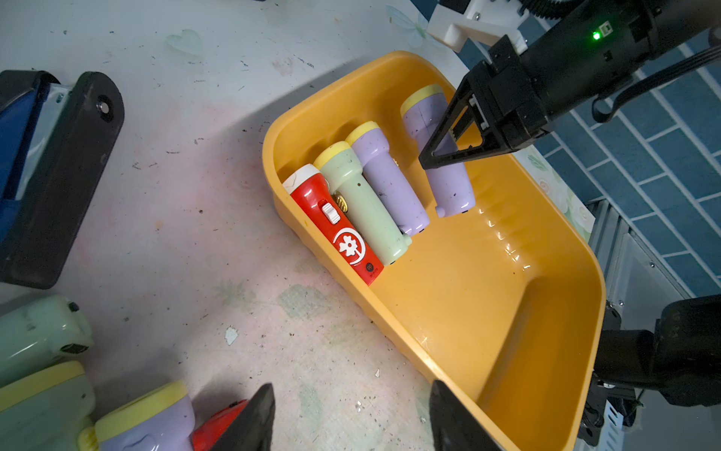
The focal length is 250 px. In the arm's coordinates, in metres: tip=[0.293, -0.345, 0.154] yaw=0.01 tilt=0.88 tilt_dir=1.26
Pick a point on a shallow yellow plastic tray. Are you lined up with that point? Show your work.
Shallow yellow plastic tray: at (486, 304)
Going straight down, the gripper lands at: (293, 359)
Gap right in the image ≈ 0.233 m
Gap up in the image ≈ 0.053 m
Image right, in the arm's axes = (cos(yaw), sin(yaw)) = (cos(0.01), sin(0.01)) = (1.000, 0.010)
Image up, in the arm's axes = (-sin(yaw), cos(yaw)) = (-0.010, 1.000)
Move = gap right × image right + gap up × image up = 0.233 × (1.000, 0.010) + 0.053 × (-0.010, 1.000) = (0.232, 0.055) m
New position = tip + move = (0.293, -0.345) + (0.232, 0.055) = (0.525, -0.290) m
Distance to move = √(0.232² + 0.055²) = 0.238 m
Lined up (within 0.02 m)? 0.238 ≥ 0.02, so no
